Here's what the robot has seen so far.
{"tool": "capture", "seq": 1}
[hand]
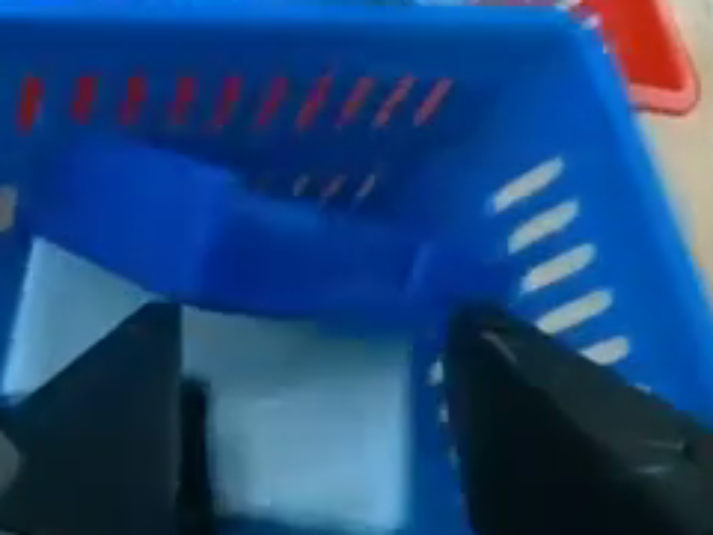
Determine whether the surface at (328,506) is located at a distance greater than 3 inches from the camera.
Yep
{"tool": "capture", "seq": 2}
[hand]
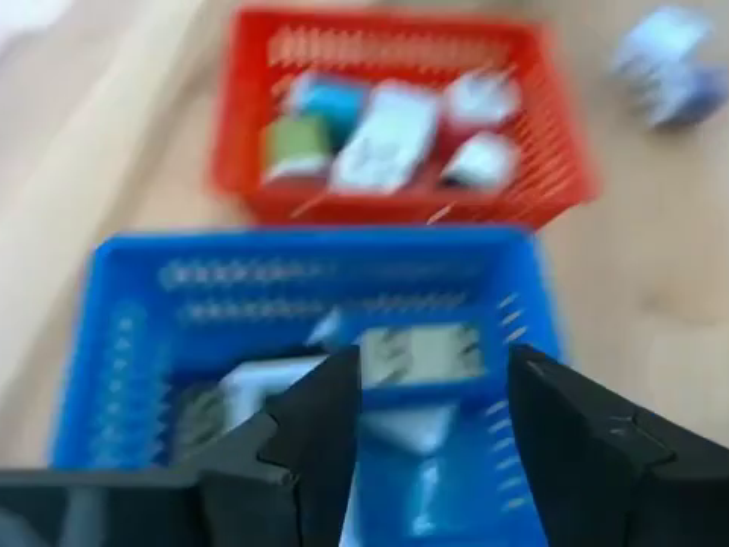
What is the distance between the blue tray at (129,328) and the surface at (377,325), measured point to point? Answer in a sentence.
From the blue tray at (129,328) to the surface at (377,325) it is 3.4 inches.
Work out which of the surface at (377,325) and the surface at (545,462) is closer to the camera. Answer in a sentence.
Weighing the surface at (377,325) against the surface at (545,462) for camera distance, the nearer is the surface at (545,462).
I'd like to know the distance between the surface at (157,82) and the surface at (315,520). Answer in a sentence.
The surface at (157,82) and the surface at (315,520) are 11.1 inches apart.
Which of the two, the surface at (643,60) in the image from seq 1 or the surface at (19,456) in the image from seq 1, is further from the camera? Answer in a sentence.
Given the surface at (643,60) in the image from seq 1 and the surface at (19,456) in the image from seq 1, the farther one from the lens is the surface at (643,60) in the image from seq 1.
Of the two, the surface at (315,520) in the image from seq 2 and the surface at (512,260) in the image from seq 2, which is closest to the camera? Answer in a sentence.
Looking at the surface at (315,520) in the image from seq 2 and the surface at (512,260) in the image from seq 2, what sits nearer the lens is the surface at (315,520) in the image from seq 2.
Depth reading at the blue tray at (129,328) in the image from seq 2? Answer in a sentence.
The distance between the lens and the blue tray at (129,328) in the image from seq 2 is 6.7 inches.
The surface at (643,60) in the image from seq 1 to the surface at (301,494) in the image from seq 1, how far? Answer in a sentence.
The vector from the surface at (643,60) in the image from seq 1 to the surface at (301,494) in the image from seq 1 has a length of 4.2 inches.
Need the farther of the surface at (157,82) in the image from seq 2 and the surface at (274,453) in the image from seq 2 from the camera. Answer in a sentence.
Of the surface at (157,82) in the image from seq 2 and the surface at (274,453) in the image from seq 2, the one farther from the camera is the surface at (157,82) in the image from seq 2.
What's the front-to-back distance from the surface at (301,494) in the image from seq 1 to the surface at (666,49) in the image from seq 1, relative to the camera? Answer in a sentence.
The range offset of the surface at (666,49) in the image from seq 1 beyond the surface at (301,494) in the image from seq 1 is 1.7 inches.
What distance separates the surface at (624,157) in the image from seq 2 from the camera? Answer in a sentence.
The picture puts the surface at (624,157) in the image from seq 2 at a depth of 11.2 inches.
